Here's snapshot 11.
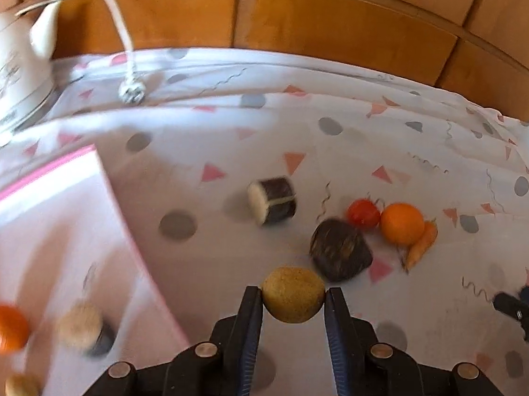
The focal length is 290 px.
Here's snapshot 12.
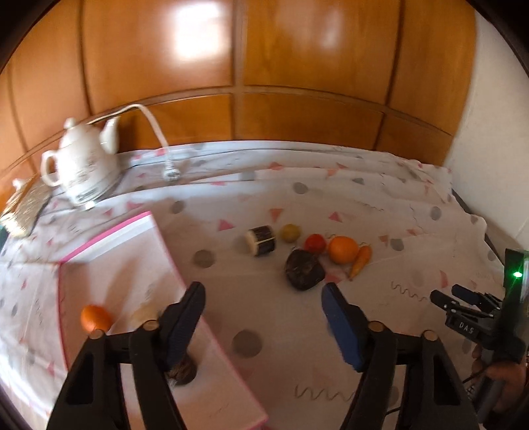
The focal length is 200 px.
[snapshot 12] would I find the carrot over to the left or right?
right

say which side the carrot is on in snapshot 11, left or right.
right

